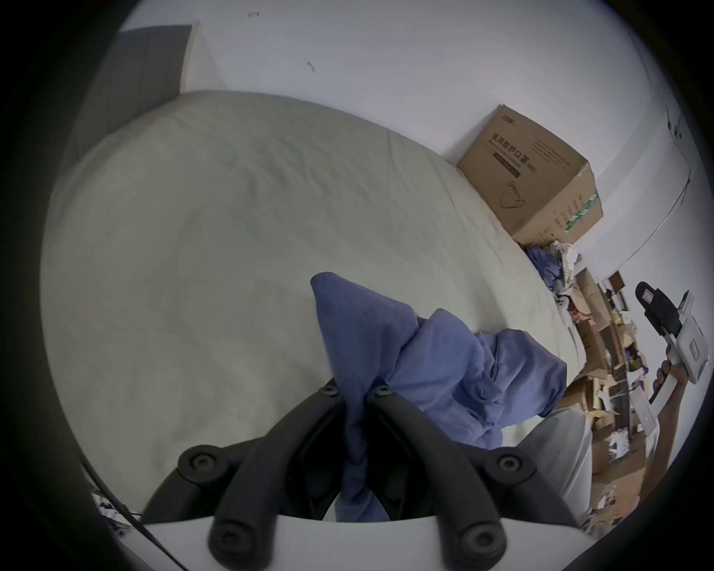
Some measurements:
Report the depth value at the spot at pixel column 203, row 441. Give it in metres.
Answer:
Roughly 0.104 metres
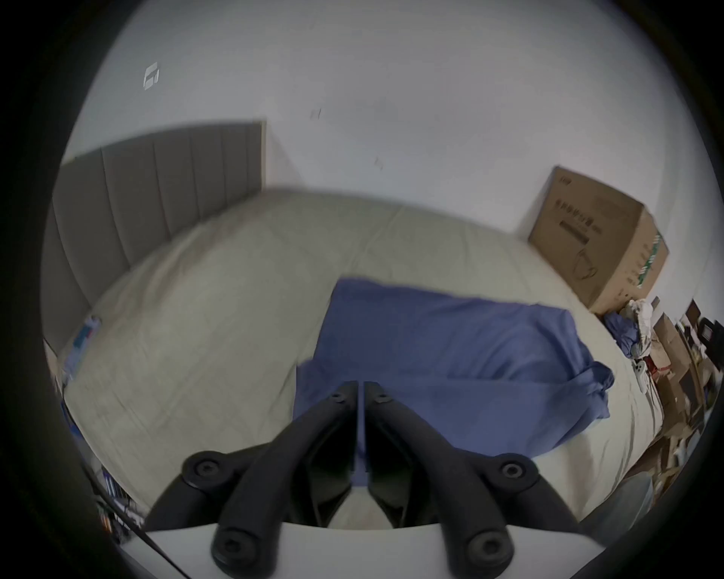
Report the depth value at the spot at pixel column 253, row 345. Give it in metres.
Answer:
Roughly 0.271 metres
